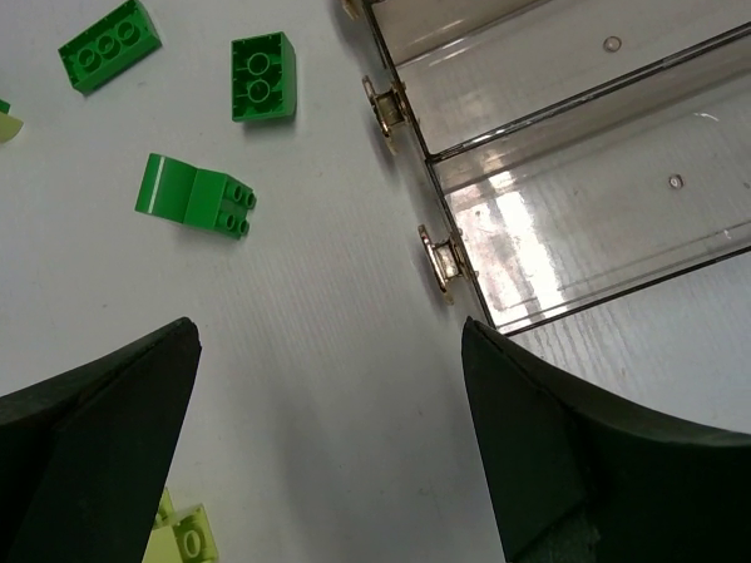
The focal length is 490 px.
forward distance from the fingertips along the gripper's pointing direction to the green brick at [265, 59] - 0.189 meters.
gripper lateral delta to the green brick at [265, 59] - 0.043 meters to the left.
